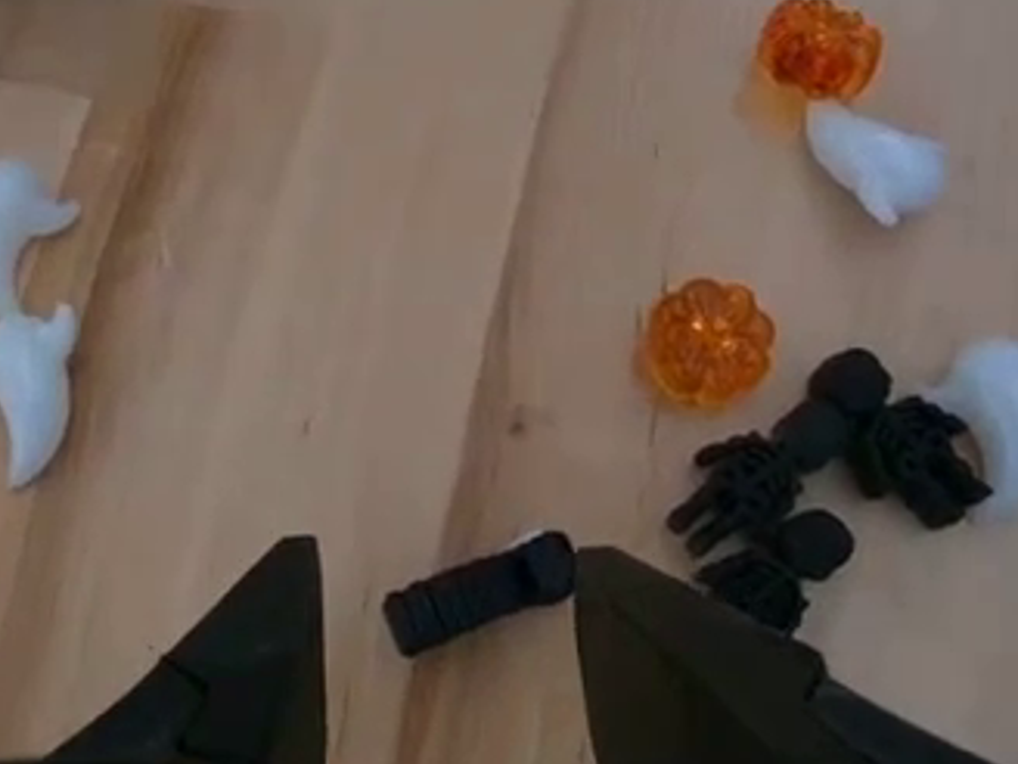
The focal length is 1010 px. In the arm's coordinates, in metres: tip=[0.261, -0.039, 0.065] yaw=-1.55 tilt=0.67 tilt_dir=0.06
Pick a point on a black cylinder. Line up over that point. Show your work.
Black cylinder: pixel (473, 594)
Going straight down, the gripper lands at: (482, 659)
Gap right in the picture ≈ -0.002 m
Gap up in the picture ≈ 0.010 m
Picture right, in the arm's axes = (cos(yaw), sin(yaw)) = (cos(-1.55), sin(-1.55)) = (0.021, -1.000)
Picture up, in the arm's axes = (-sin(yaw), cos(yaw)) = (1.000, 0.021)
Move = gap right × picture right + gap up × picture up = -0.002 × (0.021, -1.000) + 0.010 × (1.000, 0.021) = (0.010, 0.002) m
New position = tip + move = (0.261, -0.039) + (0.010, 0.002) = (0.271, -0.037) m
Length of the move = √(0.010² + 0.002²) = 0.010 m
Lined up before moving (within 0.02 m)? 0.010 < 0.02, so yes
